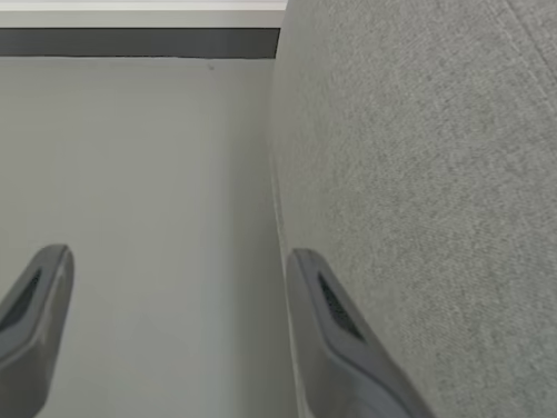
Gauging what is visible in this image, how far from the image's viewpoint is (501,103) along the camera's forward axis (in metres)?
0.17

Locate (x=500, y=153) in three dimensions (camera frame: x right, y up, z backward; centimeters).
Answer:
(6.1, 1.5, -16.4)

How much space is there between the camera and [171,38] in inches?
25.02

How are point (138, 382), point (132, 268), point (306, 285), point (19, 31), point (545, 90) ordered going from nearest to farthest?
point (306, 285) < point (545, 90) < point (138, 382) < point (132, 268) < point (19, 31)

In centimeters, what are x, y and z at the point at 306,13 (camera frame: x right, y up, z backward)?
(1.4, 10.7, -30.9)

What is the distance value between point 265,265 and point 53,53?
1.242 feet

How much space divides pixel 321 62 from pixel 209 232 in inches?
10.53

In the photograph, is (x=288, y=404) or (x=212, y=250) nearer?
(x=288, y=404)

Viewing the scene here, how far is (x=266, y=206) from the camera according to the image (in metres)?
0.54

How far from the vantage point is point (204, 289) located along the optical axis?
471mm

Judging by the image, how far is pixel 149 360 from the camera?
42.2 centimetres

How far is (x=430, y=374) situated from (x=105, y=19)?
22.24 inches

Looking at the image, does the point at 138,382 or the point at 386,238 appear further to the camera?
the point at 138,382

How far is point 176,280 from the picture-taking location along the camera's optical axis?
472mm

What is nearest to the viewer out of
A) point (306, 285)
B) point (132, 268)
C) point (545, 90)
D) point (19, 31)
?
point (306, 285)

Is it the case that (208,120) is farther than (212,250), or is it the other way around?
(208,120)

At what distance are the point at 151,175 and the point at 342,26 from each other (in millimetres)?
330

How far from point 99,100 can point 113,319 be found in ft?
0.92

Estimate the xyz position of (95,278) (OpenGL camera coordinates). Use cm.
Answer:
(-16.3, -6.1, -46.0)

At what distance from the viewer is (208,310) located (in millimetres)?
460

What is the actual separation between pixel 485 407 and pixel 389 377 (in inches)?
3.03

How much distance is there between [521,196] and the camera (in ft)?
0.51

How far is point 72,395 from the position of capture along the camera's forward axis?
1.292 ft
